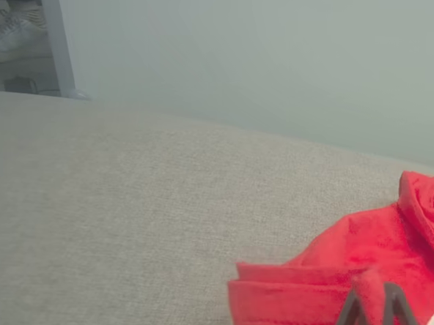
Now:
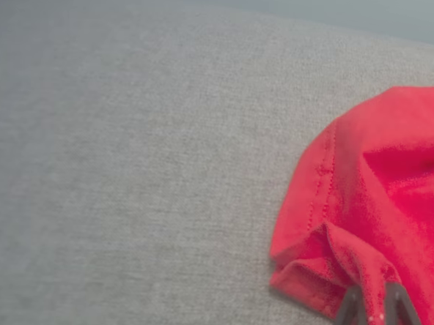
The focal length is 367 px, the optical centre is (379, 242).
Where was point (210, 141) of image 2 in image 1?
[166, 264]
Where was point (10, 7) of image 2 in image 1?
[3, 125]
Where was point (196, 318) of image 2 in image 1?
out of view
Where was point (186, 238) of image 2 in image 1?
out of view
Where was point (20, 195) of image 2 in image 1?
out of view
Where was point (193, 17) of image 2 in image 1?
[167, 139]
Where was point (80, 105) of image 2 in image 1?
[57, 228]
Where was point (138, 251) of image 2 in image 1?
out of view
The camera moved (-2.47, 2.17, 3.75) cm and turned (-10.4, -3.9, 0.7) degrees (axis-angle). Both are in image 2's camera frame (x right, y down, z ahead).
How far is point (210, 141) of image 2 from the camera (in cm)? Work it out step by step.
In image 1: (166, 264)
Lens distortion: small
Corrected for the turn = (166, 264) rotated by (10.4, 3.9, -0.7) degrees = (197, 200)
Disparity in y = 200 - 141 = 59 px
Pixels from centre = 200 - 242 = -42 px
Depth = (focal length * move down - pixels from centre * move ahead) / disparity = (367 * 2.17 - (-42) * 3.75) / 59 = (796.39 - (-157.5)) / 59 = 953.89 / 59 = 16.2 cm
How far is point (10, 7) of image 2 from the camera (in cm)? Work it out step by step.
In image 1: (3, 125)
Lens distortion: too large to triangulate
Estimated depth: about 22.1 cm
